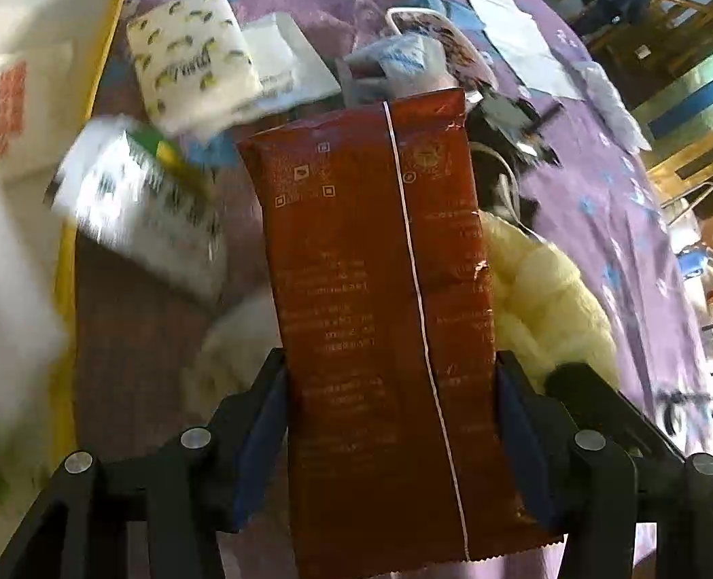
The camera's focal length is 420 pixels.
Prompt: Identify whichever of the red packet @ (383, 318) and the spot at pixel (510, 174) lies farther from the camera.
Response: The spot at pixel (510, 174)

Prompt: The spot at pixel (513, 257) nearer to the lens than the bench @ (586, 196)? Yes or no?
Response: Yes

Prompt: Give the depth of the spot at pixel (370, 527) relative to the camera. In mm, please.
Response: 102mm

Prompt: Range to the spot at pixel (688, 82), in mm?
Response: 1478mm

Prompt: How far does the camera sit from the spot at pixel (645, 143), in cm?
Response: 46.7cm

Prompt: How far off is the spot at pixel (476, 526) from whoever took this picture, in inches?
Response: 3.9in

